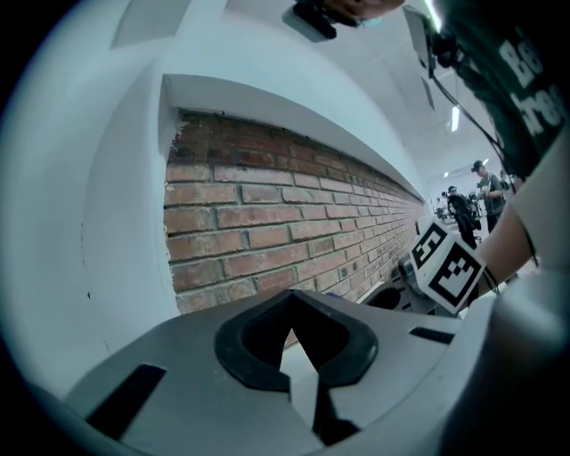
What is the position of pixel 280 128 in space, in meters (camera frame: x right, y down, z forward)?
(-0.025, -0.349, 0.417)

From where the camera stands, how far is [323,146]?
1.824 ft

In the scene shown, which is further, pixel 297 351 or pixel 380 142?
pixel 380 142

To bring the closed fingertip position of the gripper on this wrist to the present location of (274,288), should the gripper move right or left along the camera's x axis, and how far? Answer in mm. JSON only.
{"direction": "left", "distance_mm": 39}

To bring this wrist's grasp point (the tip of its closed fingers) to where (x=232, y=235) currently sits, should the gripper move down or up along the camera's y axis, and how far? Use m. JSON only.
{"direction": "up", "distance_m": 0.032}

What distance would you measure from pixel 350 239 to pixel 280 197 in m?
0.35

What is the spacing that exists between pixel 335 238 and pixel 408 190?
1858mm

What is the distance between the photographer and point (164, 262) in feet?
0.68

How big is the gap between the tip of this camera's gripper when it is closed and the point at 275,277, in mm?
239

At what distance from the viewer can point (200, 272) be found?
0.25 meters

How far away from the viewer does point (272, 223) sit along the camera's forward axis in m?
0.36

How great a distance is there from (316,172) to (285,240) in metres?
0.30

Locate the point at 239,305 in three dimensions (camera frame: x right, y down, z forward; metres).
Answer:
(-0.031, 0.052, 0.077)

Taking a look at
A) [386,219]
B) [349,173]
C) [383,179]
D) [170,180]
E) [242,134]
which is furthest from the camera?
[383,179]

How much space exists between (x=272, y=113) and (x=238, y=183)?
0.23 metres

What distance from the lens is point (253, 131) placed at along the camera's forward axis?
37.5 cm

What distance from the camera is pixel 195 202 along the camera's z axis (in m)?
0.27

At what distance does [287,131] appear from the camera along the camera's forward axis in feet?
1.44

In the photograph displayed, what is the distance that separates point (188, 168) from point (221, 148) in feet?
0.35

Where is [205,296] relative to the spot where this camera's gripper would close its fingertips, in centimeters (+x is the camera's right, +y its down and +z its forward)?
(-18.2, 9.5, 13.1)

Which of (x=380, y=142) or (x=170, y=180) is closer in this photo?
(x=170, y=180)

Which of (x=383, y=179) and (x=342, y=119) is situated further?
(x=383, y=179)

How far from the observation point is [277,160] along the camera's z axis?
1.330ft

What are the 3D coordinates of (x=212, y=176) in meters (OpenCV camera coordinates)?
(-0.183, -0.122, 0.294)

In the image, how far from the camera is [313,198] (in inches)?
18.08

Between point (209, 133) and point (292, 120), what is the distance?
0.25 meters

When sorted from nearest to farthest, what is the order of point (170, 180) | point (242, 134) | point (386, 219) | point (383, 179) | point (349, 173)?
point (170, 180) → point (242, 134) → point (349, 173) → point (386, 219) → point (383, 179)
